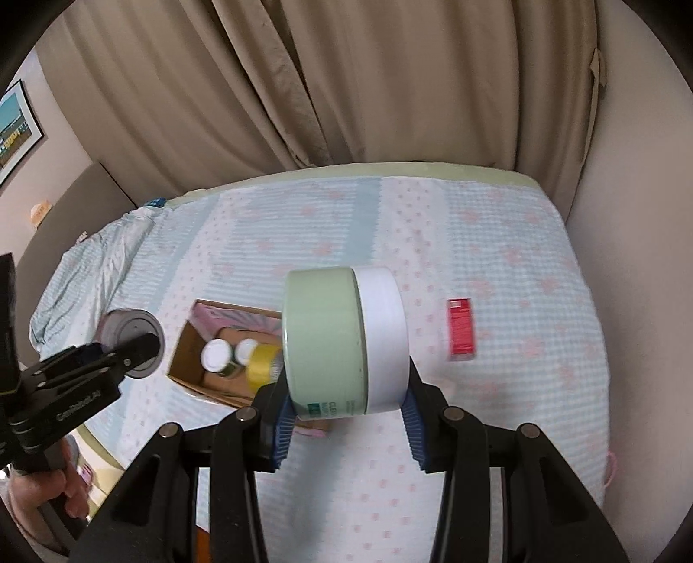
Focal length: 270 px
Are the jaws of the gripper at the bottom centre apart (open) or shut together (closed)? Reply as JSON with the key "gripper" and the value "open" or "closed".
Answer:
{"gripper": "open"}
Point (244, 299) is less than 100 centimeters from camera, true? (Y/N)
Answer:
Y
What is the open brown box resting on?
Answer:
The open brown box is resting on the bed.
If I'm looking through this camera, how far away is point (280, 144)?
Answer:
78.2 centimeters
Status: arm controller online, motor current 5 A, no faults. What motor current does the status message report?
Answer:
The reported motor current is 5 A.
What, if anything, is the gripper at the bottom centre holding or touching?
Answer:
a pale green and white jar
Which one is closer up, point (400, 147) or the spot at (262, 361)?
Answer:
the spot at (262, 361)
